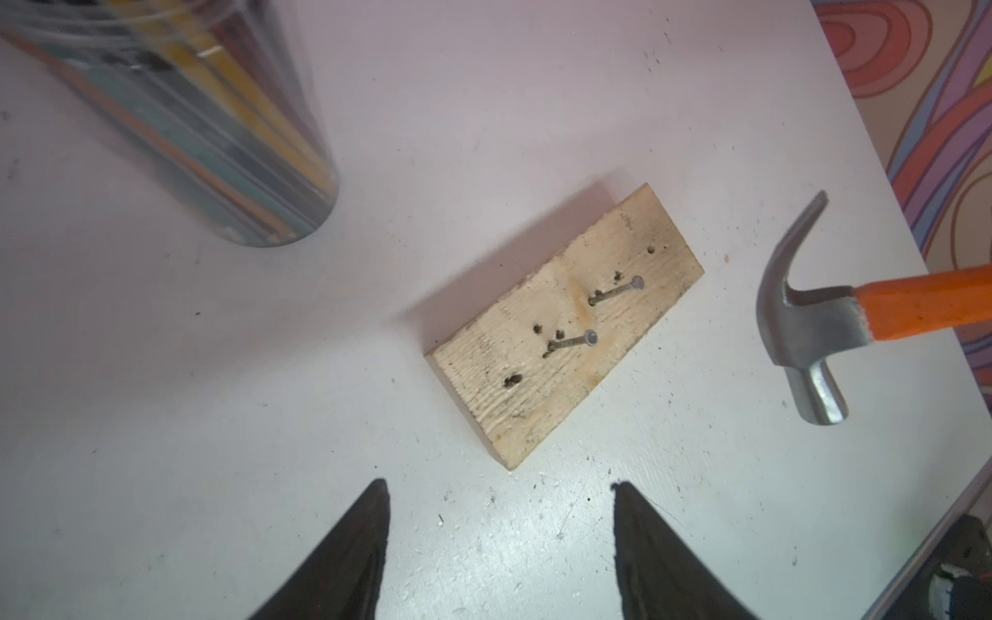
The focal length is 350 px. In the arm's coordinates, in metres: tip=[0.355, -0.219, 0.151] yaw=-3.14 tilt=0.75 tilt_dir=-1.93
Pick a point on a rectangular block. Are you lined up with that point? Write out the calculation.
Rectangular block: at (558, 386)
Spot straight below the gripper: (430, 436)
Offset right in the picture ≈ 0.071 m
Offset up in the picture ≈ 0.030 m
Picture right, in the arm's axes = (cos(yaw), sin(yaw)) = (cos(-3.14), sin(-3.14)) = (-1.000, -0.002)
Picture up, in the arm's axes = (-sin(yaw), cos(yaw)) = (0.002, -1.000)
Move = offset right × picture right + offset up × picture up = 0.071 × (-1.000, -0.002) + 0.030 × (0.002, -1.000) = (-0.071, -0.030) m
Target = tip + move = (0.355, -0.219) + (-0.071, -0.030) = (0.284, -0.249) m
Length of the move = √((-0.071)² + (-0.030)²) = 0.077 m
Lined up (within 0.02 m)? 0.077 ≥ 0.02, so no
